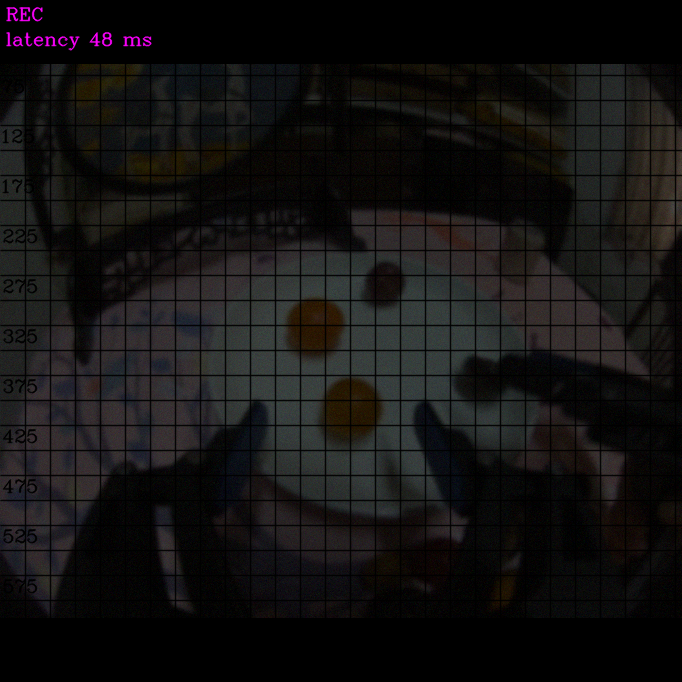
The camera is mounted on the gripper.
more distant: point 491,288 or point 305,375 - point 491,288
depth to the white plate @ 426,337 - 23.7 centimeters
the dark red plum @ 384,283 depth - 24.5 centimeters
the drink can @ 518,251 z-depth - 30.8 centimeters
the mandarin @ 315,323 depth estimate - 19.7 centimeters
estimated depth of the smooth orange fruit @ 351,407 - 14.4 centimeters
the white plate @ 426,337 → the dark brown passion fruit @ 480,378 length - 7.4 centimeters
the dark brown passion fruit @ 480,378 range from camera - 17.4 centimeters
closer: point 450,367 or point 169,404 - point 169,404
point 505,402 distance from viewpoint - 17.4 centimeters
